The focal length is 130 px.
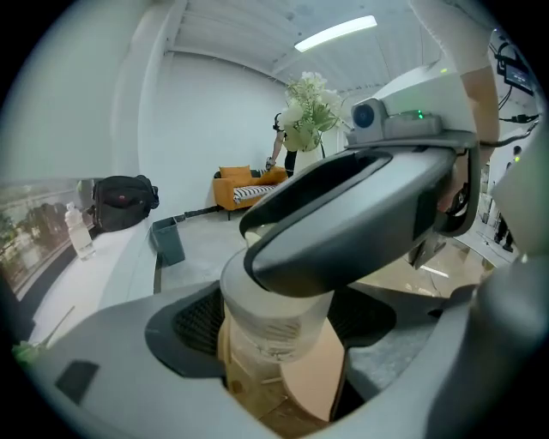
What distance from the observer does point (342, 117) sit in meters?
3.743

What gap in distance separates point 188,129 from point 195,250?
1.780 m

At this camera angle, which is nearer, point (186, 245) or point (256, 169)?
point (186, 245)

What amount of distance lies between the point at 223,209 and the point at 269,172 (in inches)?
40.99

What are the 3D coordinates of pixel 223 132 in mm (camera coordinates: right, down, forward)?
(-864, -1428, 1829)

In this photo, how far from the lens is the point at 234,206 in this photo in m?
1.641

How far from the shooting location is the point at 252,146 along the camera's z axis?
2231 millimetres

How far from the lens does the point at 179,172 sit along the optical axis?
5.267ft

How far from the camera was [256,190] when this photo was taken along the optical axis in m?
1.840

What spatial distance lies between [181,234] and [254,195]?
3.465 ft

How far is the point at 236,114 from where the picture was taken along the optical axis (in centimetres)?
184.5

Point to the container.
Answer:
(279,330)

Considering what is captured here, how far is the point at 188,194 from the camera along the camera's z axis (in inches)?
69.65

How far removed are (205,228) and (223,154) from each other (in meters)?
1.282

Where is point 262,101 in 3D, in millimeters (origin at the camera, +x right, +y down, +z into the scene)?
(-268, -2312, 2033)

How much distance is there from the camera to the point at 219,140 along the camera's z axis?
1832 mm

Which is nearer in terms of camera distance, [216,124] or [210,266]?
[210,266]

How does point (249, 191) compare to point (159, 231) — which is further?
point (249, 191)
